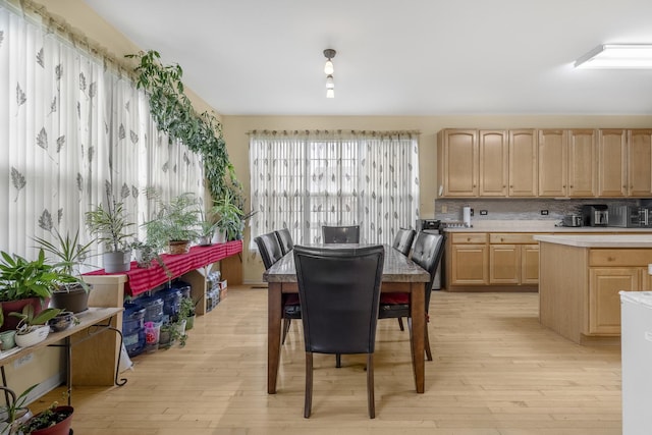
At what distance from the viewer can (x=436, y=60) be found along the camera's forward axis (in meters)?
3.23

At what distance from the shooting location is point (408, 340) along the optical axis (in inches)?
112

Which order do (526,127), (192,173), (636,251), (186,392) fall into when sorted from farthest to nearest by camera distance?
(526,127) > (192,173) > (636,251) > (186,392)

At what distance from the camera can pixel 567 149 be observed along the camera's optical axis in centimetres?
466

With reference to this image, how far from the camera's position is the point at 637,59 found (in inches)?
120

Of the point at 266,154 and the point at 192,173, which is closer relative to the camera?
the point at 192,173

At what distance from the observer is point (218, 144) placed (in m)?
4.07

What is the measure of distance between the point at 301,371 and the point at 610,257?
2.66 m

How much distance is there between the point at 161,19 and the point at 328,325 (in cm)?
266

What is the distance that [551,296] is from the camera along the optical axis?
3090 millimetres

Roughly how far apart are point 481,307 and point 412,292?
7.85 ft

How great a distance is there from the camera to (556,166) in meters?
4.68

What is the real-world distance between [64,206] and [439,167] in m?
4.52

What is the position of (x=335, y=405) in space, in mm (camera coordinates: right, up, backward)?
(57, -1110, -1894)

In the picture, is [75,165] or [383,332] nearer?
[75,165]

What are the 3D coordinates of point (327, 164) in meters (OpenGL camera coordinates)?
(0.02, 0.82, -4.99)

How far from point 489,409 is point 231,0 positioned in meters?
3.15

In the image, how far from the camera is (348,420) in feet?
5.78

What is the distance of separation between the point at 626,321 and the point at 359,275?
1.13 meters

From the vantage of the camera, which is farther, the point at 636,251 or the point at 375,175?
the point at 375,175

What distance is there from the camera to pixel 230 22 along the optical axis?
257 centimetres

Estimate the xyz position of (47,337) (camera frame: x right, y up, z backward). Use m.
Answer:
(-1.32, -0.57, -1.53)

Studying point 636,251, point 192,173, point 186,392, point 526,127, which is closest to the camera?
point 186,392
